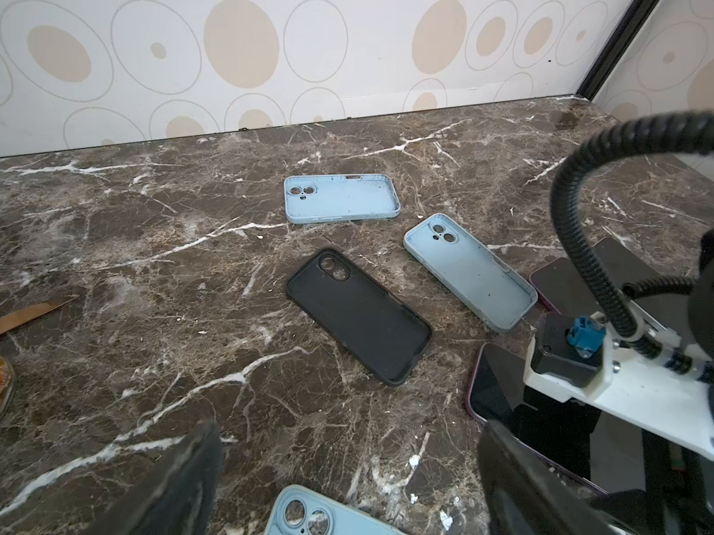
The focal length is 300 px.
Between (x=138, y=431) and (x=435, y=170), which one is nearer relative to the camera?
(x=138, y=431)

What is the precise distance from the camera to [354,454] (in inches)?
9.30

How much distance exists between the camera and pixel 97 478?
0.209m

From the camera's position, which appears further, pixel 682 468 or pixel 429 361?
pixel 429 361

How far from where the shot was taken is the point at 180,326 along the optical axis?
0.280 meters

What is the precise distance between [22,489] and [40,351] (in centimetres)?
10.1

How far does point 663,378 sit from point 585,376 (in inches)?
1.33

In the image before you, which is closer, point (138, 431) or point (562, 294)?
point (138, 431)

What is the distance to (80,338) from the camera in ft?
0.864

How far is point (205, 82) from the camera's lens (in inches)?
17.49

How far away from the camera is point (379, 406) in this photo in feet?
0.849

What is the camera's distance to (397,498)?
22.3 cm

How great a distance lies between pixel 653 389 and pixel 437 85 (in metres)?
0.580

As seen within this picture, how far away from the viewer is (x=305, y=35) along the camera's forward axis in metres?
0.453

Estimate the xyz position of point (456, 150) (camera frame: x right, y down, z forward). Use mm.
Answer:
(165, -181, 503)

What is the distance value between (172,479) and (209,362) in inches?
8.50

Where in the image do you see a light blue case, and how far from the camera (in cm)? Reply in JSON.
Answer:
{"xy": [471, 270], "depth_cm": 35.3}

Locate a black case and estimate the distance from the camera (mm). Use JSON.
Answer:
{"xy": [357, 314], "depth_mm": 304}

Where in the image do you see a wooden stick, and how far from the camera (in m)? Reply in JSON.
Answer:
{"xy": [17, 318], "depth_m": 0.265}

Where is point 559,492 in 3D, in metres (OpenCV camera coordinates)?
(0.044, 0.046, 0.067)
